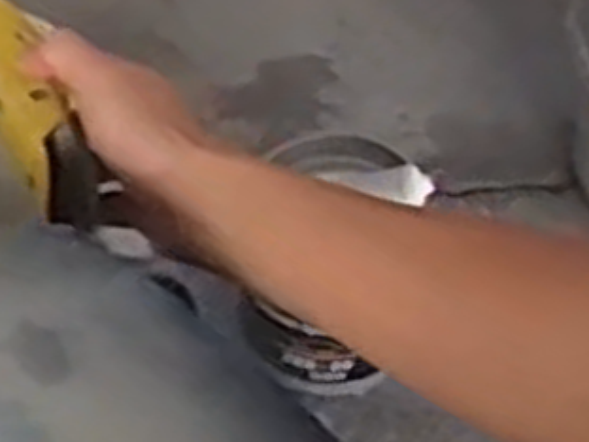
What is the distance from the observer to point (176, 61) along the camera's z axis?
1465mm

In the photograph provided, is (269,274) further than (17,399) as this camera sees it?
Yes

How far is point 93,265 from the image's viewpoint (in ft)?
1.800

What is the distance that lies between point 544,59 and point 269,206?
0.976 metres

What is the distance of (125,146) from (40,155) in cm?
4.1

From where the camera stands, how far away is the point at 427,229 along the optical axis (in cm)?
56.4

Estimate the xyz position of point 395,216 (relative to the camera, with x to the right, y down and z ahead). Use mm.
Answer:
(40, -2, 574)

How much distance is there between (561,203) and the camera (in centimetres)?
134.1

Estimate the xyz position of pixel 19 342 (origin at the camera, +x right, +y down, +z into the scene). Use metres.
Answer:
(-0.099, 0.044, 0.525)

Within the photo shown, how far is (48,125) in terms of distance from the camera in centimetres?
64.7

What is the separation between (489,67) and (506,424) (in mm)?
1018

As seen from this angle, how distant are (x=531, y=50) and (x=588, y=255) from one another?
3.369ft

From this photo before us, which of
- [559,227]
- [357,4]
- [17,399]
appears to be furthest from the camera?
[357,4]

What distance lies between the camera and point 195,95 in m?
1.466

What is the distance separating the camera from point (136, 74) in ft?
2.128

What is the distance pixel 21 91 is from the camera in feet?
2.152

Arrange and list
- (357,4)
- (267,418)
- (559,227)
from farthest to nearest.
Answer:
(357,4)
(559,227)
(267,418)

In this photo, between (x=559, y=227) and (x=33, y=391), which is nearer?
(x=33, y=391)

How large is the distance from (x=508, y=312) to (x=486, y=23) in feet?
3.400

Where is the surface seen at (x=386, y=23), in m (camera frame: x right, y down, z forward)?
(0.098, -0.211, 1.552)

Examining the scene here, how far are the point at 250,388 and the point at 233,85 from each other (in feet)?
2.999

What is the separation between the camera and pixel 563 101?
1.515m
